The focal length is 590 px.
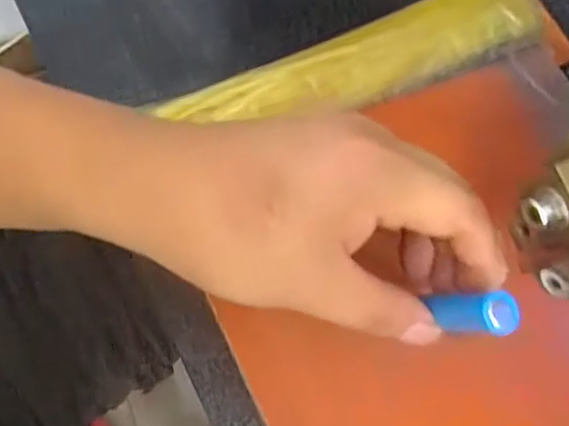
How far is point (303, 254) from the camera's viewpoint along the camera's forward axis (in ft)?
0.65

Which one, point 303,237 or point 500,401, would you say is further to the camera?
point 500,401

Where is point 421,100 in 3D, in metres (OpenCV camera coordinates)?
(0.064, -0.054, 0.295)

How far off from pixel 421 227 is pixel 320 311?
45 millimetres

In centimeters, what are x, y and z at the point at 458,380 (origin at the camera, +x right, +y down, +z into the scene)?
(7.8, 7.7, 28.0)

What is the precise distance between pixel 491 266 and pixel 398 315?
3.7 centimetres

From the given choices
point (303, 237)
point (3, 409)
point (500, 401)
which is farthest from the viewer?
point (3, 409)

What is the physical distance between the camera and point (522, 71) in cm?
30.6

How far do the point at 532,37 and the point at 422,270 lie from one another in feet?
0.44

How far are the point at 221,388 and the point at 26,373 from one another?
188 millimetres

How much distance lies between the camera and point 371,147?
0.643 feet

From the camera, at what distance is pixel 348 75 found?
0.29 meters

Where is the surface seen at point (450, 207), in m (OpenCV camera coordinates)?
(0.053, -0.002, 0.200)

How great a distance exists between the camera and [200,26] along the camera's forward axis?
0.45 m

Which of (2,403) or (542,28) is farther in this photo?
(2,403)

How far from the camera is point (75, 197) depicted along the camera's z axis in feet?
0.67

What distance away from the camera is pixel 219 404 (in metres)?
0.35

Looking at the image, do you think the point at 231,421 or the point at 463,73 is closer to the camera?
the point at 463,73

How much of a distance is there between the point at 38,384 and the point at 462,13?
388mm

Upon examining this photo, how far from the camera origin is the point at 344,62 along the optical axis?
0.944 ft

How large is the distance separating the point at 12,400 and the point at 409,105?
0.36 metres

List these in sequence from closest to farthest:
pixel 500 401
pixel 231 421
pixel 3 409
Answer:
1. pixel 500 401
2. pixel 231 421
3. pixel 3 409

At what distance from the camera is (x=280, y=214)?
0.639ft
